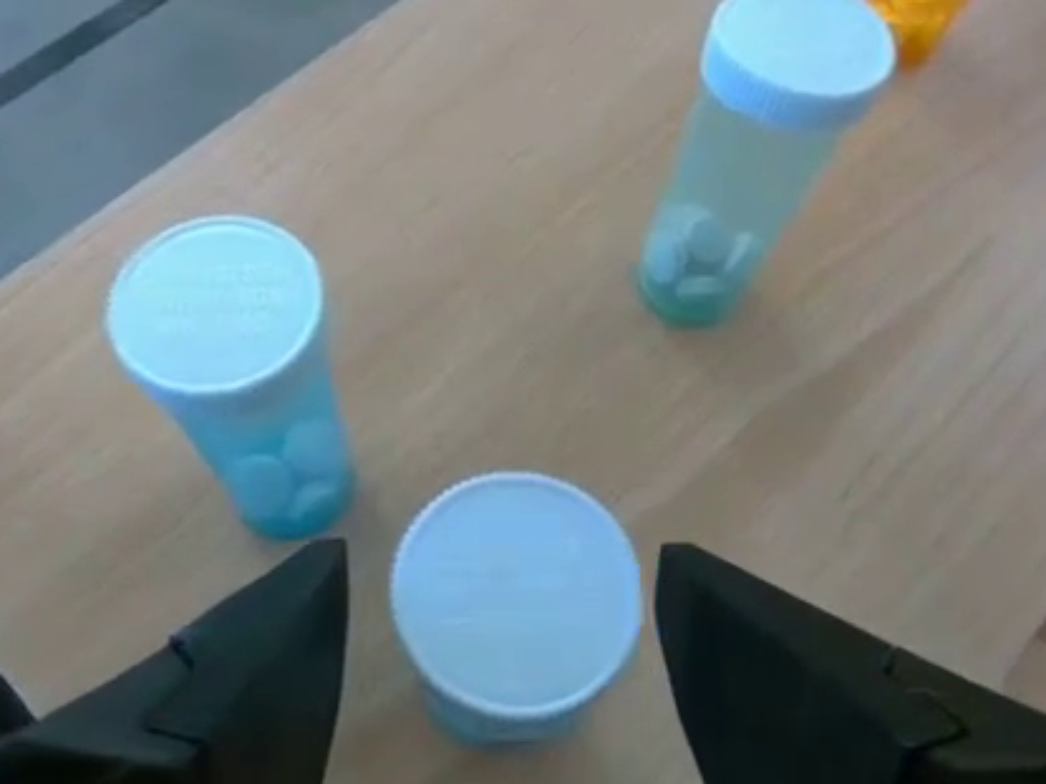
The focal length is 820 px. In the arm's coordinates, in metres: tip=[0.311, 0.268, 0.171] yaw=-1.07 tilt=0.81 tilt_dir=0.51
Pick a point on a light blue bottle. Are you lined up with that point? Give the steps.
Light blue bottle: pixel (515, 606)
Spot straight below the gripper: (519, 582)
Offset right in the picture ≈ -0.002 m
Offset up in the picture ≈ -0.009 m
Picture right, in the arm's axes = (cos(yaw), sin(yaw)) = (cos(-1.07), sin(-1.07)) = (0.480, -0.877)
Picture up, in the arm's axes = (-sin(yaw), cos(yaw)) = (0.877, 0.480)
Move = offset right × picture right + offset up × picture up = -0.002 × (0.480, -0.877) + (-0.009) × (0.877, 0.480) = (-0.009, -0.003) m
New position = tip + move = (0.311, 0.268) + (-0.009, -0.003) = (0.302, 0.265) m
Length of the move = √((-0.009)² + (-0.003)²) = 0.009 m
Lined up (within 0.02 m)? 0.009 < 0.02, so yes
